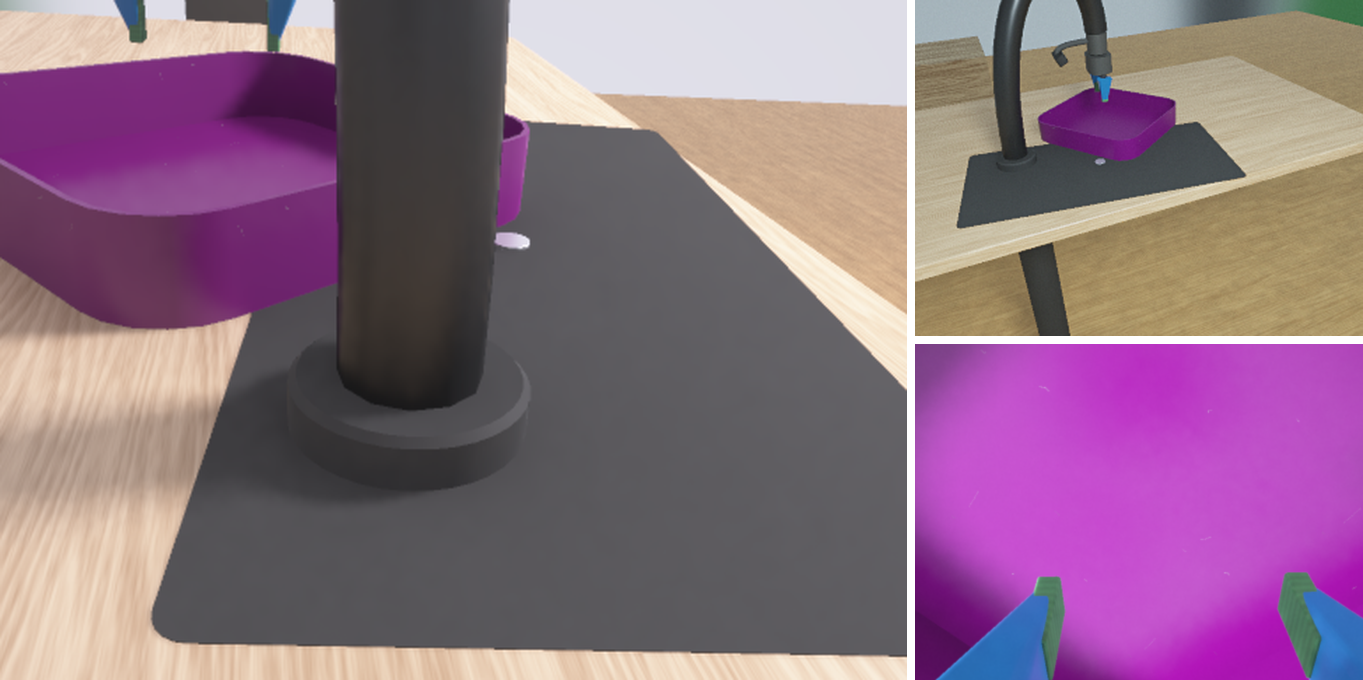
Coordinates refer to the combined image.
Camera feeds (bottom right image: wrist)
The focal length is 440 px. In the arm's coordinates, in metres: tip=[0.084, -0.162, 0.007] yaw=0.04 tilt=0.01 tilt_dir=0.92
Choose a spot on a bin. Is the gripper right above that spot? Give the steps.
Bin: pixel (1124, 479)
Where the gripper would land: (1155, 475)
Gap right in the picture ≈ -0.015 m
Gap up in the picture ≈ -0.001 m
Picture right, in the arm's axes = (cos(yaw), sin(yaw)) = (cos(0.04), sin(0.04)) = (0.999, 0.040)
Picture up, in the arm's axes = (-sin(yaw), cos(yaw)) = (-0.040, 0.999)
Move = gap right * picture right + gap up * picture up = -0.015 * (0.999, 0.040) + (-0.001) * (-0.040, 0.999) = (-0.015, -0.002) m
Goal = tip + move = (0.084, -0.162) + (-0.015, -0.002) = (0.069, -0.164) m
Length of the move = sqrt((-0.015)^2 + (-0.002)^2) = 0.015 m
Lined up (within 0.02 m)? 0.015 < 0.02, so yes
